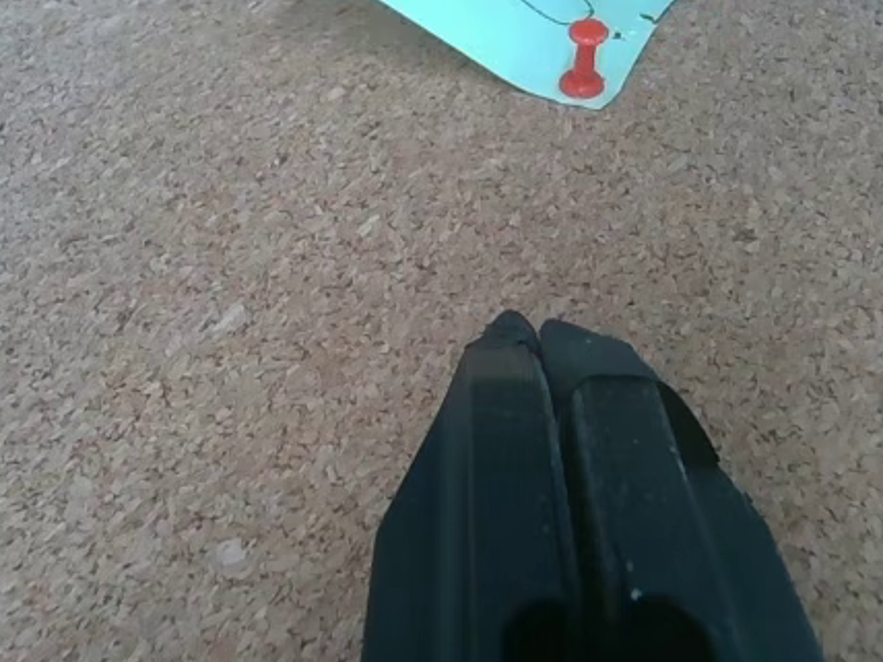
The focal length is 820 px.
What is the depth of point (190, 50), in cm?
16.6
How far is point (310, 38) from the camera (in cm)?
16.4
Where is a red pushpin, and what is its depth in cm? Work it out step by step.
Position in the image: (580, 83)
Edges: (580, 98), (586, 20)
Span in the image = √((586 - 580)² + (98 - 20)²) = 78 px
True span ≈ 1.3 cm
Depth = focal length × true span / span in the image = 820 × 1.3 / 78 = 13.7 cm
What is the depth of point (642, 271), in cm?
11.6
